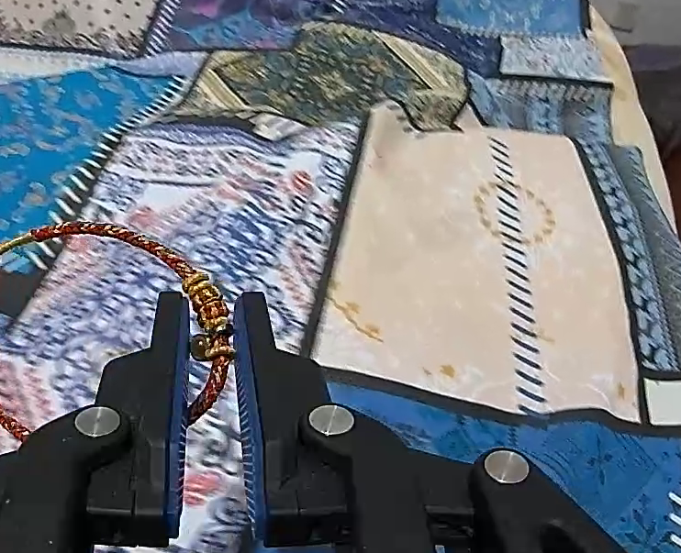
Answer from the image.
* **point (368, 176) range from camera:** 31.5 centimetres
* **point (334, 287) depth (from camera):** 26.7 centimetres
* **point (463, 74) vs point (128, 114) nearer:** Point (128, 114)
